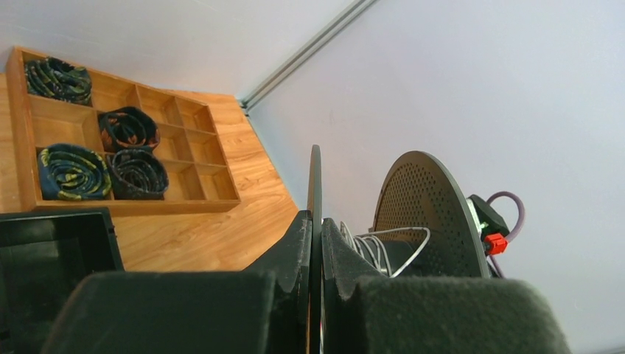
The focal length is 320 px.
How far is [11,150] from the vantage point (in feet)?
1.426

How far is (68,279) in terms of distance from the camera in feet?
1.349

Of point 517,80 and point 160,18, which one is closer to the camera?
point 160,18

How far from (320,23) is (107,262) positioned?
2.402ft

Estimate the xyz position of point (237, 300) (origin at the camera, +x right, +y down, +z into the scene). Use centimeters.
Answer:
(-0.8, 1.2, 3.2)

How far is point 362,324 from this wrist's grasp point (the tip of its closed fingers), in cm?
11.8

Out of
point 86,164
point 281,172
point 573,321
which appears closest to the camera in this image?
point 86,164

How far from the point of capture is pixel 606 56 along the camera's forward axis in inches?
25.06

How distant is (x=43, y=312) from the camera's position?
14.83 inches

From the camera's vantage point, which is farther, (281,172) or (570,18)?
(281,172)

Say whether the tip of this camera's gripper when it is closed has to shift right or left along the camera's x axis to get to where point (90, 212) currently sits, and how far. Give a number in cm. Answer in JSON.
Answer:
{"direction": "left", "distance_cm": 28.9}

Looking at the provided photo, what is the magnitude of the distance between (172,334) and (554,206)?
879mm

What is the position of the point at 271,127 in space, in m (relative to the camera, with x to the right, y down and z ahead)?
(-0.149, -0.168, 1.015)

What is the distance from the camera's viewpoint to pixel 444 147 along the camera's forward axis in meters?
0.800

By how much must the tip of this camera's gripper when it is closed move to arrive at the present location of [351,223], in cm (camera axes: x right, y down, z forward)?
(10.0, 11.0, 79.4)

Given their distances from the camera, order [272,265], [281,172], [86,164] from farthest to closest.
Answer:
[281,172] → [86,164] → [272,265]

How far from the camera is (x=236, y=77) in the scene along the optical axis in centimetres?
86.6

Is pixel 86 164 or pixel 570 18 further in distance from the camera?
pixel 570 18

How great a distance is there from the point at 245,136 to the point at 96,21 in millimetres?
448

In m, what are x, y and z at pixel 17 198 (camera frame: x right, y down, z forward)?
(-0.396, 0.024, 0.413)

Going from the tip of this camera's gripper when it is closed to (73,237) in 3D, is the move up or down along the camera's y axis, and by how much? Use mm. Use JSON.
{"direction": "down", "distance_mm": 60}

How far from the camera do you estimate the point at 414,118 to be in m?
0.821

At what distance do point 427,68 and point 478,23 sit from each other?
14.2cm

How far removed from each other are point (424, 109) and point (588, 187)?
0.392m

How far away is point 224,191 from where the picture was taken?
0.696 metres

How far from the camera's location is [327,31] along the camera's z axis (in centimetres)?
86.8

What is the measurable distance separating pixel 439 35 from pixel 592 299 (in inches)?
27.60
